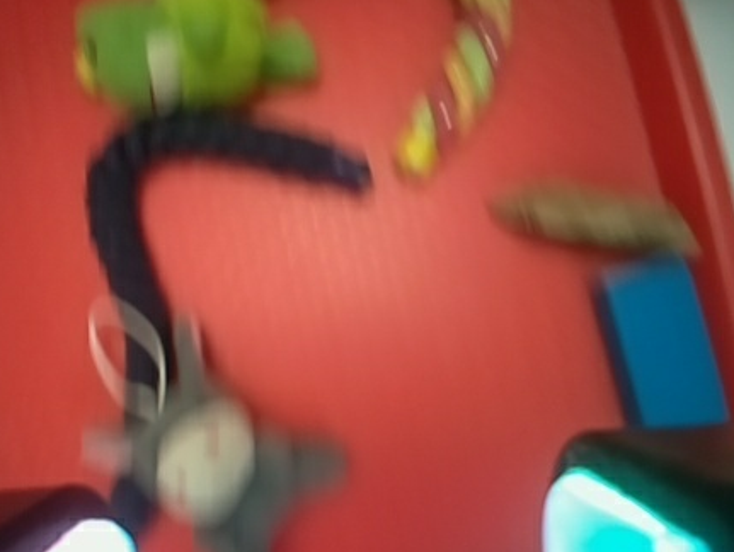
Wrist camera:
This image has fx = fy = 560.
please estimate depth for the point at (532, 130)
It's roughly 0.212 metres from the lens.
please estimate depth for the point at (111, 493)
It's roughly 0.194 metres from the lens.
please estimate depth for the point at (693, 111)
It's roughly 0.198 metres from the lens.
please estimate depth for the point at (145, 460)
It's roughly 0.180 metres from the lens.
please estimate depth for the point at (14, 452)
It's roughly 0.200 metres from the lens.
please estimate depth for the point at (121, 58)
It's roughly 0.174 metres from the lens.
